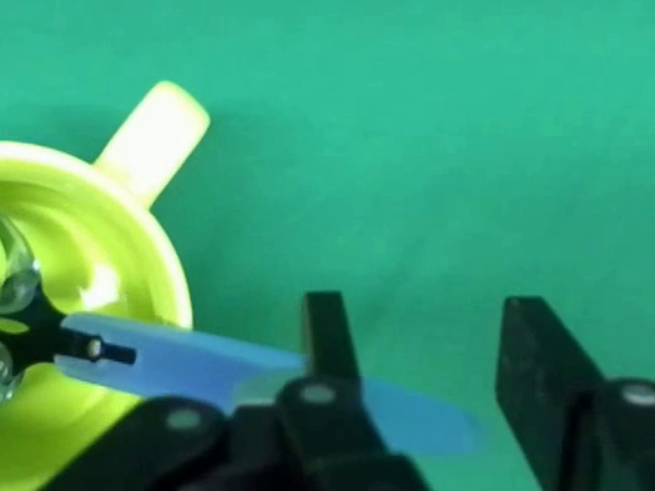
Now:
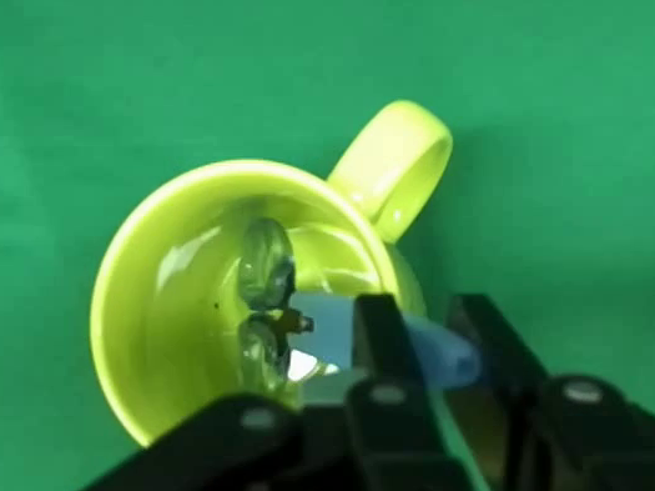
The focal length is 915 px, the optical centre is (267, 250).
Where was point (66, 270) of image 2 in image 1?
out of view
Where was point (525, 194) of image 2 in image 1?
[253, 188]
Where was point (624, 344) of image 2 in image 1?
hidden
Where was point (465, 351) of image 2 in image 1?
on the gripper
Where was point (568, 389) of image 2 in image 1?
on the gripper
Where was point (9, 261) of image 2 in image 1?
out of view
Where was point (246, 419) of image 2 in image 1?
on the gripper
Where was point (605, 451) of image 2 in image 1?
on the gripper
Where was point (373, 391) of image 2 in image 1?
on the gripper
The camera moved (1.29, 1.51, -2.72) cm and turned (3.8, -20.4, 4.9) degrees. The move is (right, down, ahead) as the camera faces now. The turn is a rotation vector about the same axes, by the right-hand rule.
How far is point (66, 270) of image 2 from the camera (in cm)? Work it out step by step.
Match in image 1: out of view, so can't triangulate
Depth by eye ≈ 36.6 cm
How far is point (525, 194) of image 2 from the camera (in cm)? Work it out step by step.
Match in image 1: (253, 188)
Lens distortion: small
Corrected for the turn = (253, 188) rotated by (-3.8, 20.4, -4.9) degrees = (588, 234)
Shift in x = 588 - 525 = 63 px
Pixels from centre = 588 - 267 = 321 px
Depth = (focal length * move right - pixels from centre * move ahead) / shift = (915 * 1.29 - 321 * (-2.72)) / 63 = (1180.35 - (-873.12)) / 63 = 2053.47 / 63 = 32.6 cm
